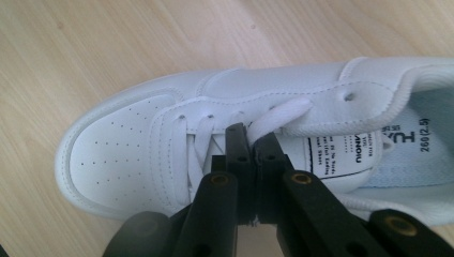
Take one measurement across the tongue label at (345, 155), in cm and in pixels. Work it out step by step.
True size ≈ 3.5 cm
Opposite edges: (308, 158), (378, 153)
Size in the image = sqrt((378 - 308)^2 + (158 - 153)^2) = 70 px
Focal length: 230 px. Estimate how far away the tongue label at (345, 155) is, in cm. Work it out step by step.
Depth = focal length * true size / size in the image = 230 * 3.5 / 70 = 11.5 cm
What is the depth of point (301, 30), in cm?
18.9
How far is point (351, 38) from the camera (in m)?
0.19
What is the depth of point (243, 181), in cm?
8.0
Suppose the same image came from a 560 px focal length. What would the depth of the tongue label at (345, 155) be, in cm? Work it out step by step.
Depth = focal length * true size / size in the image = 560 * 3.5 / 70 = 28.0 cm
